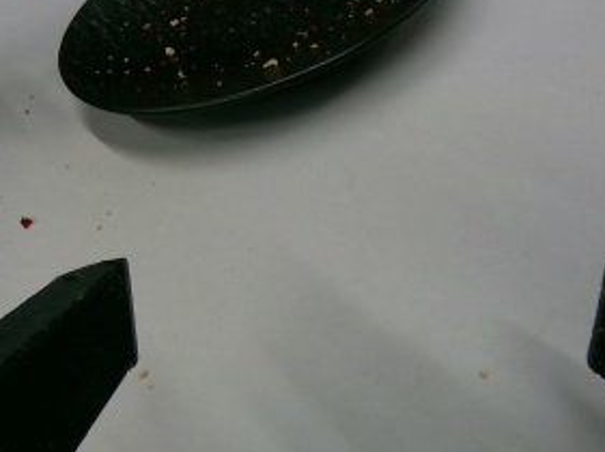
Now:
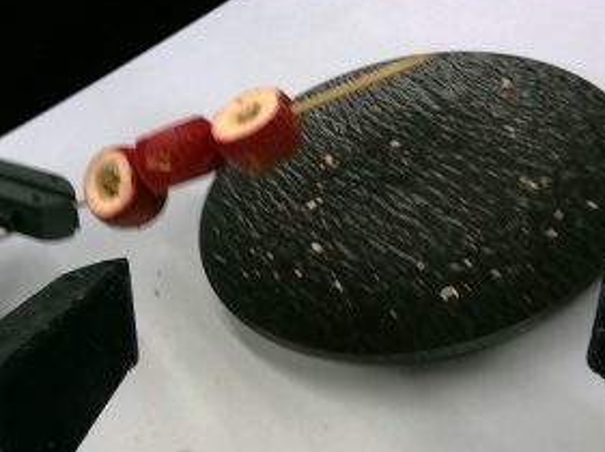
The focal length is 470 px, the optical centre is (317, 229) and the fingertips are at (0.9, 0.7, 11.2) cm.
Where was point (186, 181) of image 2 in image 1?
out of view
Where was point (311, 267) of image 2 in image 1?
[160, 65]
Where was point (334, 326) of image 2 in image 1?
[165, 96]
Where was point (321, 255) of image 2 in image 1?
[173, 56]
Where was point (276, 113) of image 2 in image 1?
out of view
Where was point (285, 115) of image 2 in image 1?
out of view
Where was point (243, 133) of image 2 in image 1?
out of view
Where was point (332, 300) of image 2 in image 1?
[171, 83]
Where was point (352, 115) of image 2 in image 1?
out of view
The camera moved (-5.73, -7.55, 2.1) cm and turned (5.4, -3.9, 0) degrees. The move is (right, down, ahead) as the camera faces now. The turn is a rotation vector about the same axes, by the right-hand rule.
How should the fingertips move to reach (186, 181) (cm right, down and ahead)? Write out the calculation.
Same point in image 1: out of view, so can't triangulate
Estimated depth: about 16.3 cm
Right of the camera = (x - centre x) * depth / focal length = (186 - 317) * 16.3 / 470 = -4.5 cm
Down from the camera = (y - centre y) * depth / focal length = (181 - 229) * 16.3 / 470 = -1.7 cm
Offset = (right, down, depth) - fingertips = (-4.5, -1.7, 16.3) - (0.9, 0.7, 11.2) = (-5.4, -2.4, 5.1) cm
Is that point where the fingertips would close? no
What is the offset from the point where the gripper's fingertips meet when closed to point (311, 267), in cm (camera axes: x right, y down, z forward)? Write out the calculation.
Same point in image 1: (160, 65)
Lens distortion: small
Without the rotation = (160, 65) rotated by (-5.4, 3.9, 0) degrees = (199, 116)
Parallax in y = 116 - 267 = -151 px
Pixels from centre = 116 - 229 = -113 px
Depth = (focal length * move down - pixels from centre * move ahead) / parallax = (470 * (-7.55) - (-113) * 2.1) / (-151) = (-3548.5 - (-237.3)) / (-151) = -3311.2 / (-151) = 21.9 cm
Right of the camera = (x - centre x) * depth / focal length = (311 - 317) * 21.9 / 470 = -0.3 cm
Down from the camera = (y - centre y) * depth / focal length = (267 - 229) * 21.9 / 470 = 1.8 cm
Offset = (right, down, depth) - fingertips = (-0.3, 1.8, 21.9) - (0.9, 0.7, 11.2) = (-1.2, 1.1, 10.7) cm
Is that point where the fingertips would close? no
